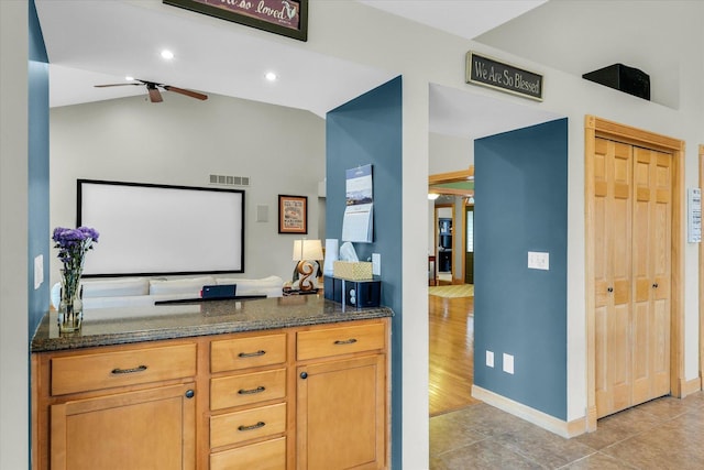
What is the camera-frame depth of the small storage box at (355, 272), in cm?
234.8
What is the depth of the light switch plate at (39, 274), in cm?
170.5
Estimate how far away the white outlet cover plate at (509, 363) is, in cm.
327.0
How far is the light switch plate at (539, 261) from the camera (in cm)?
306.4
